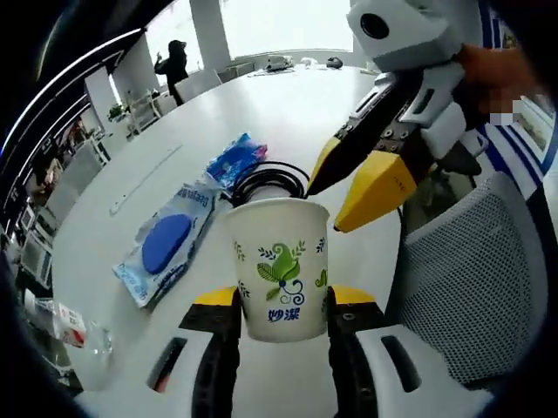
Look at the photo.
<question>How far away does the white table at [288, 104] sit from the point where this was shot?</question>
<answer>53.8 cm</answer>
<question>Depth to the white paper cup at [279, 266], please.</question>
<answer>8.9 cm</answer>
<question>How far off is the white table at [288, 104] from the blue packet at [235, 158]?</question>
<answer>33.1 cm</answer>
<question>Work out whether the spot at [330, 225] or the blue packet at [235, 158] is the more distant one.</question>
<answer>The blue packet at [235, 158]</answer>
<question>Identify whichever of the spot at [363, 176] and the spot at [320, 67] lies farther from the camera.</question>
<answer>The spot at [320, 67]</answer>
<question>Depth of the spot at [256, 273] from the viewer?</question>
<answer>9.1 cm</answer>
